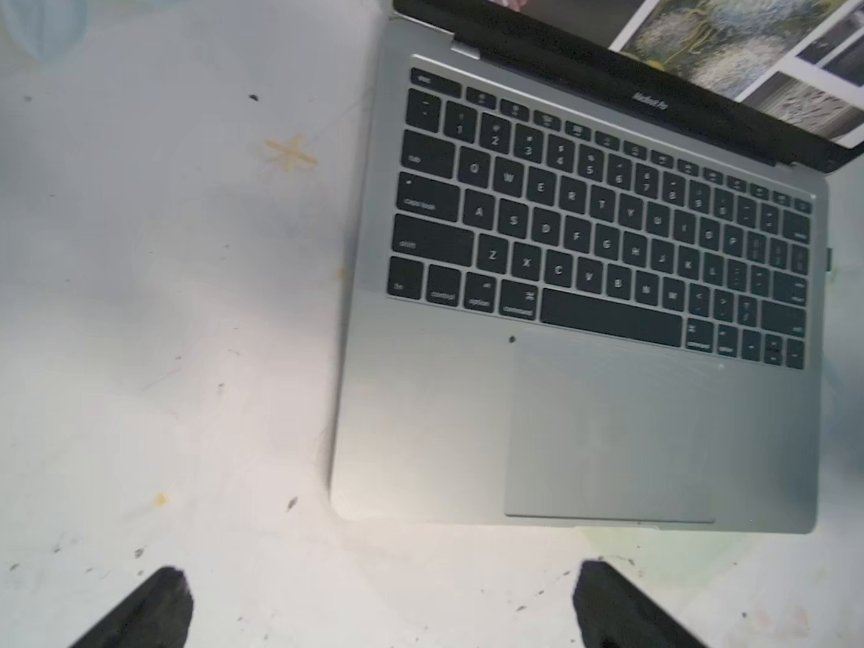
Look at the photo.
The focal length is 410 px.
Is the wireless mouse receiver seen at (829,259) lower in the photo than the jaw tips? No
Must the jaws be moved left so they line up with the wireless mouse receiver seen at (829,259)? No
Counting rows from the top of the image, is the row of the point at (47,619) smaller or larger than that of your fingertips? Larger
